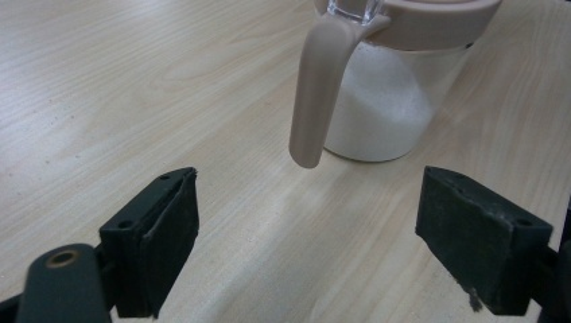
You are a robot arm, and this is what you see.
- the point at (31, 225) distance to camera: 145 millimeters
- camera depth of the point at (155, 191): 77 millimeters
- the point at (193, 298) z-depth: 128 millimeters
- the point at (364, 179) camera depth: 172 millimeters
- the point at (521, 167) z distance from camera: 184 millimeters
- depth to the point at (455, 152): 189 millimeters
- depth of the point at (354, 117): 156 millimeters
